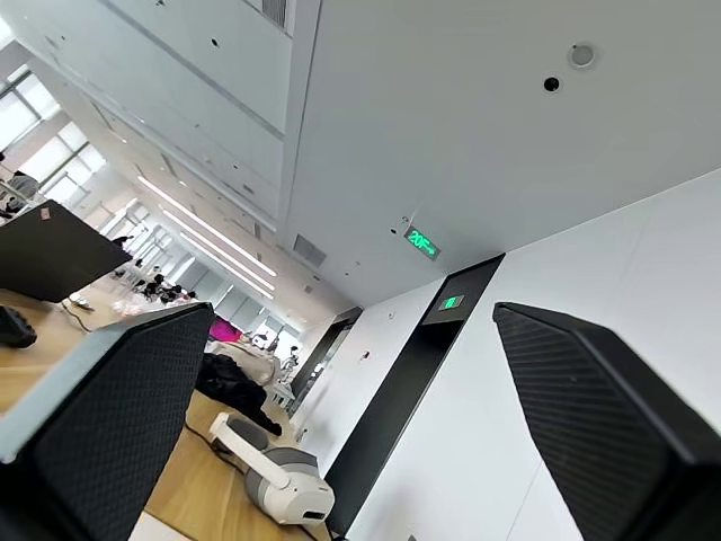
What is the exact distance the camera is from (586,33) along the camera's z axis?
119.1cm

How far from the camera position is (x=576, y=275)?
1.592m

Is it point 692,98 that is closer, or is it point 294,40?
point 692,98

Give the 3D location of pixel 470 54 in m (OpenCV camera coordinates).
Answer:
(0.480, -1.009, 1.459)

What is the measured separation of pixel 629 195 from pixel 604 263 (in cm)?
38.3

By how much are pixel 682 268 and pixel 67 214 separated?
175.7 cm

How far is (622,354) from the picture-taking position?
0.063 metres

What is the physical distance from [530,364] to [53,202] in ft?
2.902

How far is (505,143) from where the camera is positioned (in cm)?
169.8

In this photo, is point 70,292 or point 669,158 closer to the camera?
point 70,292

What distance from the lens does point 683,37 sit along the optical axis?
105.5 cm

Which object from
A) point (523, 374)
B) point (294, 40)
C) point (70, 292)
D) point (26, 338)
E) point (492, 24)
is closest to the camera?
point (523, 374)

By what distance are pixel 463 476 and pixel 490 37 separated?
1760 millimetres

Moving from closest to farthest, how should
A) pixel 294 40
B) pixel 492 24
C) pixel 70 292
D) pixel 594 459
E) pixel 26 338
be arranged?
pixel 594 459 < pixel 26 338 < pixel 70 292 < pixel 492 24 < pixel 294 40

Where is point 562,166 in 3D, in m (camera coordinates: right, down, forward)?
(0.977, -0.598, 1.633)

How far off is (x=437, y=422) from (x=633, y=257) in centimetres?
112.8

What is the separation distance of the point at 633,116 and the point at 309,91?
1667 millimetres

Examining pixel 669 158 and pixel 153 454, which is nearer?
pixel 153 454

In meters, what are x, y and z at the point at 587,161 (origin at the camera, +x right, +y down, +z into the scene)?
(1.042, -0.589, 1.552)

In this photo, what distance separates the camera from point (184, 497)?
0.464 m

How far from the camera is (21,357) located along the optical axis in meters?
0.524

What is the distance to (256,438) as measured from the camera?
2.304ft

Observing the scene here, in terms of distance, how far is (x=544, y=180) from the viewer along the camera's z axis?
5.724 feet
